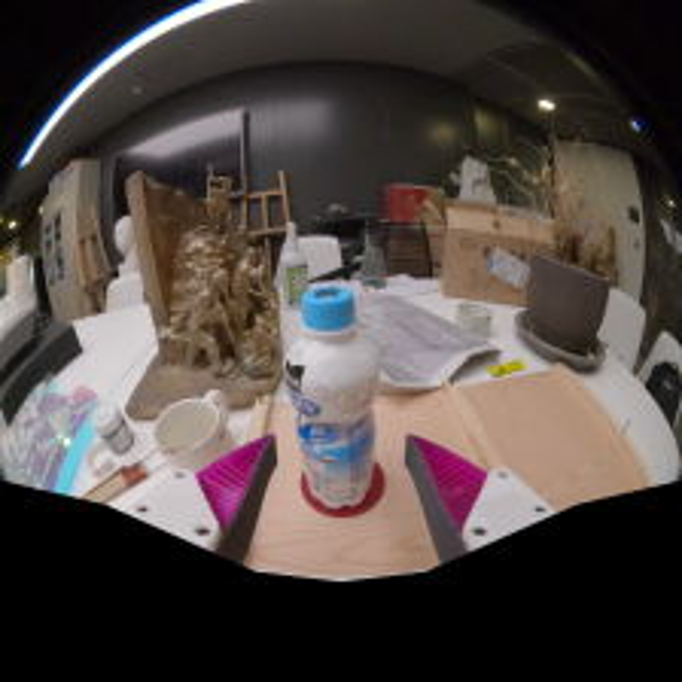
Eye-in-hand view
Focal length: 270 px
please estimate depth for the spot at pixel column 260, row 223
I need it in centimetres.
Estimated at 204 cm.
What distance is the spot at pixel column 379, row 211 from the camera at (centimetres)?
Roughly 215 cm.
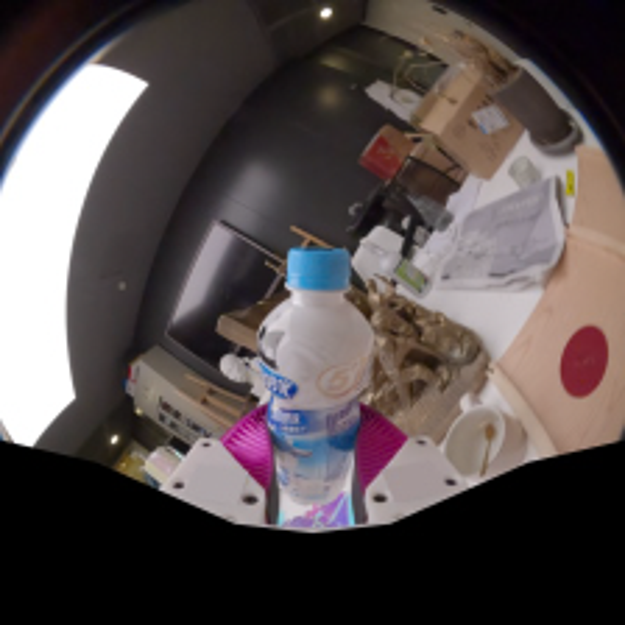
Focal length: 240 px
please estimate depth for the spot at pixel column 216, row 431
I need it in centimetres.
Estimated at 257 cm.
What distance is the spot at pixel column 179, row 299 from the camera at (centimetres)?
Roughly 242 cm.
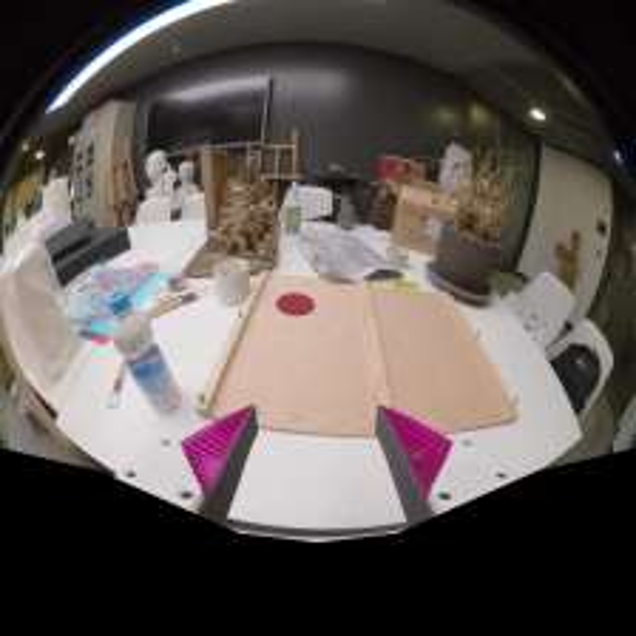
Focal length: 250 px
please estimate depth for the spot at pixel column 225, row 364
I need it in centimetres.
Estimated at 40 cm.
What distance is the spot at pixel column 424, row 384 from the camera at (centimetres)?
Roughly 41 cm.
